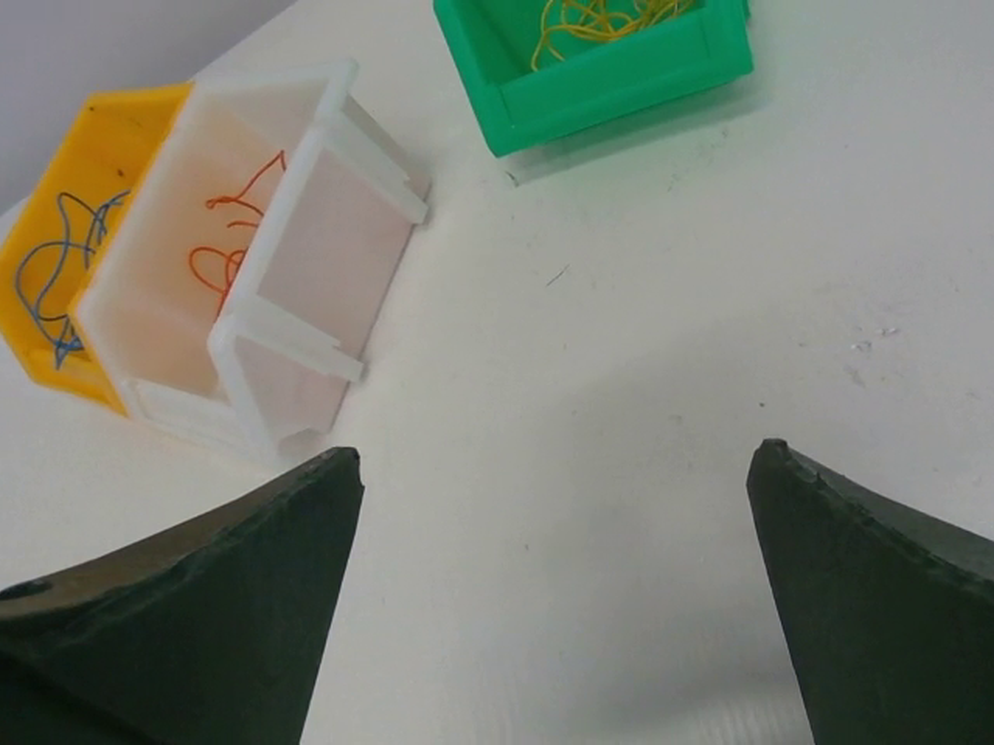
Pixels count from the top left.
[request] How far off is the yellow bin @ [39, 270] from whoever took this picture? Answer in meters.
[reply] 0.396 meters.
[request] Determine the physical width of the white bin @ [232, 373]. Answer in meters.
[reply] 0.134 meters.
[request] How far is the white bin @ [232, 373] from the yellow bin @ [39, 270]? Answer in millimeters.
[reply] 224 millimeters.
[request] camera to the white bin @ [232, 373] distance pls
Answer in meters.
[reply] 0.273 meters.
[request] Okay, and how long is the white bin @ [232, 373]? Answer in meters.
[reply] 0.199 meters.
